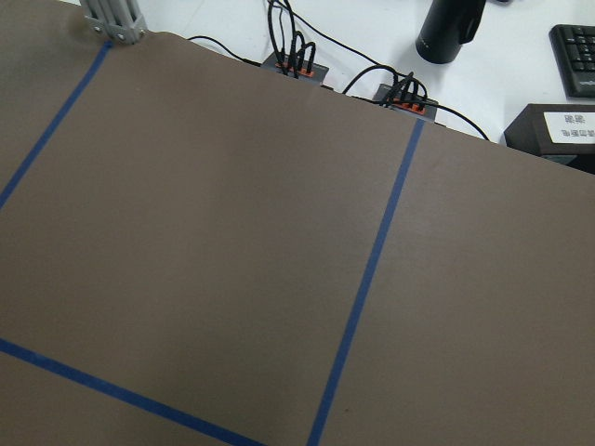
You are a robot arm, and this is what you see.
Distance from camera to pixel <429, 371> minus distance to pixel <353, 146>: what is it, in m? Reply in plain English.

That's about -0.09 m.

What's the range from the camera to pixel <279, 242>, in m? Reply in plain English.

Depth: 0.46 m.

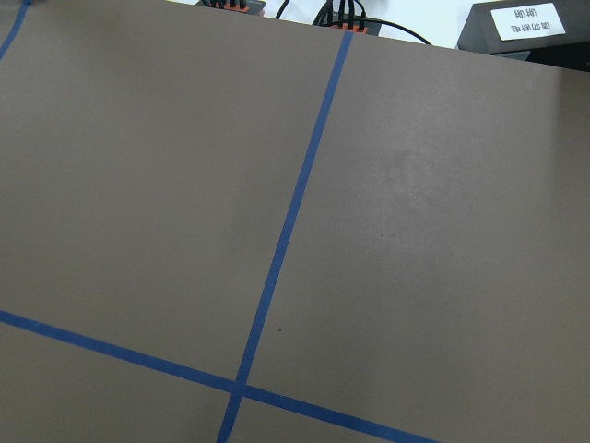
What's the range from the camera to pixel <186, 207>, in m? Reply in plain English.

Depth: 0.43 m.

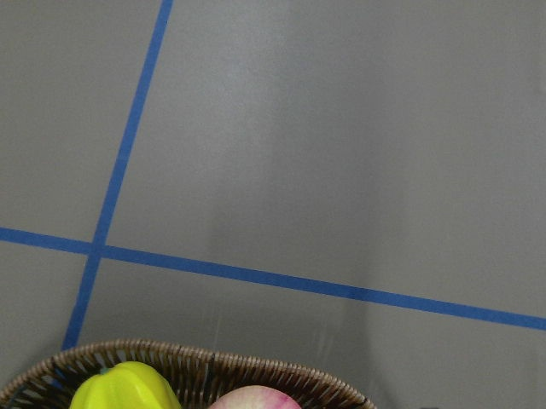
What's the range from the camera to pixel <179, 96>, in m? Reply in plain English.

Depth: 0.35 m.

